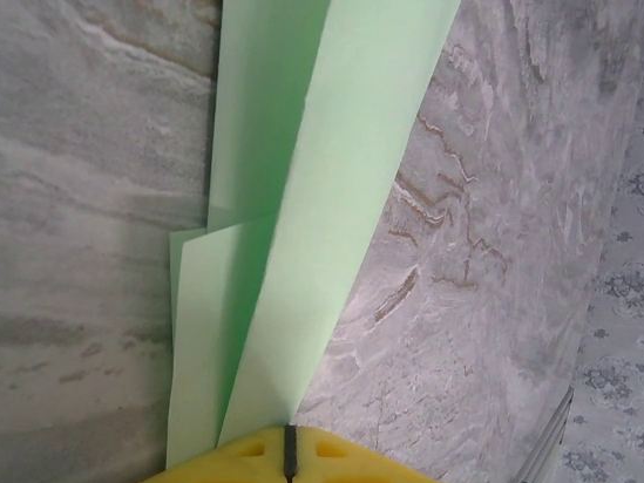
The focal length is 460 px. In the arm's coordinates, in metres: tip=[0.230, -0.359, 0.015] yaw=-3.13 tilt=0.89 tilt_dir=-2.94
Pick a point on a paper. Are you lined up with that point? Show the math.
Paper: pixel (334, 176)
Spot straight below the gripper: (271, 446)
Gap right in the picture ≈ 0.016 m
Gap up in the picture ≈ 0.055 m
Picture right, in the arm's axes = (cos(yaw), sin(yaw)) = (cos(-3.13), sin(-3.13)) = (-1.000, -0.012)
Picture up, in the arm's axes = (-sin(yaw), cos(yaw)) = (0.012, -1.000)
Move = gap right × picture right + gap up × picture up = 0.016 × (-1.000, -0.012) + 0.055 × (0.012, -1.000) = (-0.015, -0.055) m
New position = tip + move = (0.230, -0.359) + (-0.015, -0.055) = (0.215, -0.414) m
Length of the move = √((-0.015)² + (-0.055)²) = 0.057 m
Lined up (within 0.02 m)? 0.057 ≥ 0.02, so no
